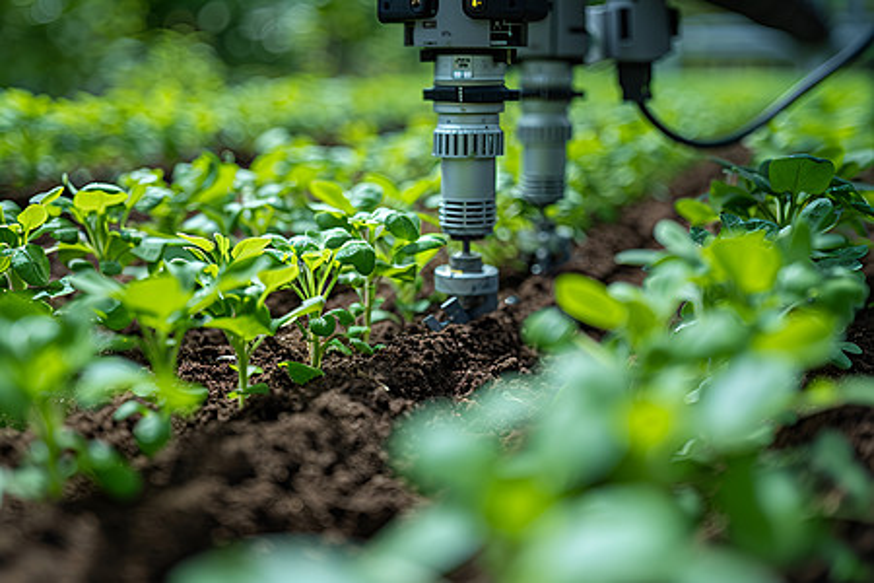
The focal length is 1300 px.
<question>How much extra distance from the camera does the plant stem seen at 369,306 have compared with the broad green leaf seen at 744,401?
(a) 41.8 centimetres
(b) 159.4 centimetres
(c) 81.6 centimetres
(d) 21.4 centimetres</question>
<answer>(a)</answer>
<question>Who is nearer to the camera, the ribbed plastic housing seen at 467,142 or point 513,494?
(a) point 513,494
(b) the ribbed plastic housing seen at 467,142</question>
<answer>(a)</answer>
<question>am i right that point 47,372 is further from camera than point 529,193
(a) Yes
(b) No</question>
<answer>(b)</answer>
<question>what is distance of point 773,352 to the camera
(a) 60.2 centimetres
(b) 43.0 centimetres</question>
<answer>(a)</answer>
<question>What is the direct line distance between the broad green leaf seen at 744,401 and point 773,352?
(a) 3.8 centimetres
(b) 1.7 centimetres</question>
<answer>(a)</answer>
